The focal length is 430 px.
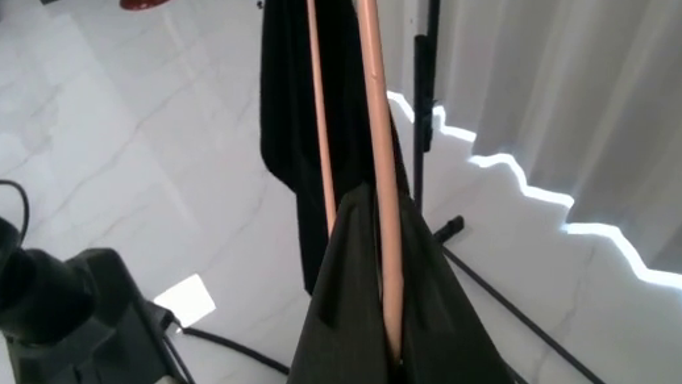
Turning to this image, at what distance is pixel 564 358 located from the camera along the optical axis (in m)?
1.10

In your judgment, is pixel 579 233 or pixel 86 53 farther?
pixel 86 53

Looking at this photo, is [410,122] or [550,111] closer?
[550,111]

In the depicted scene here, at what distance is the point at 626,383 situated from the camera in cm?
103.8

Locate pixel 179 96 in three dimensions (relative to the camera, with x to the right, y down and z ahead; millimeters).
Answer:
(-784, -463, 2074)

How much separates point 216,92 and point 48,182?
0.83 metres

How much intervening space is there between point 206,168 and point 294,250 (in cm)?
57.5

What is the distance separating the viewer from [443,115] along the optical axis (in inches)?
66.31

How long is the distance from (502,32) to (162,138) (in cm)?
142.9

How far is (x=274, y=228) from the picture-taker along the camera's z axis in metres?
1.49

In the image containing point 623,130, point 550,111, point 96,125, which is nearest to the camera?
point 623,130

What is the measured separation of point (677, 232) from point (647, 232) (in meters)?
0.10

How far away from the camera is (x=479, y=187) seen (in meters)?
1.49

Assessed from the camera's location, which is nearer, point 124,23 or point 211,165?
point 211,165

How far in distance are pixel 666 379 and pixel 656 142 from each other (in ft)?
1.94

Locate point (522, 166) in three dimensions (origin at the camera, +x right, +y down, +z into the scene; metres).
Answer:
(0.625, -0.088, 1.474)

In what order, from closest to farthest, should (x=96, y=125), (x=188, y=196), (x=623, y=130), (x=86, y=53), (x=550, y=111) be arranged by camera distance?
1. (x=623, y=130)
2. (x=550, y=111)
3. (x=188, y=196)
4. (x=96, y=125)
5. (x=86, y=53)

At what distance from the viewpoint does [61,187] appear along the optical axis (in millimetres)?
1763

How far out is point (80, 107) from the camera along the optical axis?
2129 millimetres

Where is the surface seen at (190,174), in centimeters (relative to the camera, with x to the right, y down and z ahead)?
(-61.1, -7.1, 172.2)

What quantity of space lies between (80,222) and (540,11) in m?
1.72

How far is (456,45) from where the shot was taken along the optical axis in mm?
1436

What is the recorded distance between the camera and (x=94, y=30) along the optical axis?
264.3 cm
